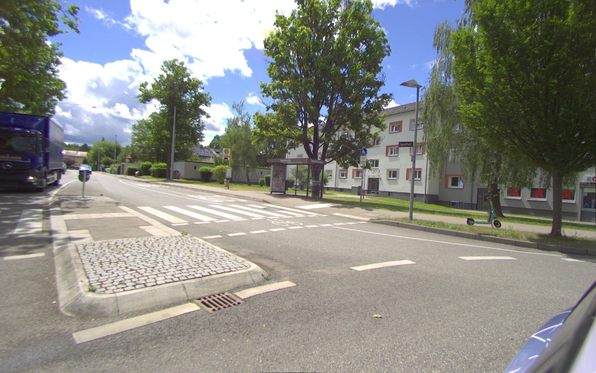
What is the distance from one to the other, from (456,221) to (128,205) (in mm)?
12879

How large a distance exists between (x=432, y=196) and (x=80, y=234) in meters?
32.8

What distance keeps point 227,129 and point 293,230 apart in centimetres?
4439

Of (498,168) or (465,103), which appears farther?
(498,168)

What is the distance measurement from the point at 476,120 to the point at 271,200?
34.0ft

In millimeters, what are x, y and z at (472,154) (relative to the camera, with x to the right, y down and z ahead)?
(11379, -1718, 19594)

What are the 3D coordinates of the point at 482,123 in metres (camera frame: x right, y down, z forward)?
(6.24, -1.90, 10.19)

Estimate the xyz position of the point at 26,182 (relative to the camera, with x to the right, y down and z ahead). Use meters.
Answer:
(-13.31, -0.03, 15.31)

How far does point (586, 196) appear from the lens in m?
23.3

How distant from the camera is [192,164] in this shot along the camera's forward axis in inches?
1945

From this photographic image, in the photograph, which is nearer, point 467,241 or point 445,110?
point 467,241

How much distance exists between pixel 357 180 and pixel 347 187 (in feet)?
7.51

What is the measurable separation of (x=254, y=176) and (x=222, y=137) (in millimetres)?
9508

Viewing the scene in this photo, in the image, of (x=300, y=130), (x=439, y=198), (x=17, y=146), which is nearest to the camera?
(x=17, y=146)

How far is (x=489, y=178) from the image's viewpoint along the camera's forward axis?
19.2m

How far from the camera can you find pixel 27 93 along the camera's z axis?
19.7 m

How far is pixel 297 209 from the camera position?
1419 centimetres

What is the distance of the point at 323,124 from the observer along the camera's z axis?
71.7 ft

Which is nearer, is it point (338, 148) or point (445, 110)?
point (445, 110)

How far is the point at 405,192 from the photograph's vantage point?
117ft

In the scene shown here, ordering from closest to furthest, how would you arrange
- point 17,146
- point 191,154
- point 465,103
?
point 465,103 → point 17,146 → point 191,154

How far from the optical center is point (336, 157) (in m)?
25.4

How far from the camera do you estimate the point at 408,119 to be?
35695 mm
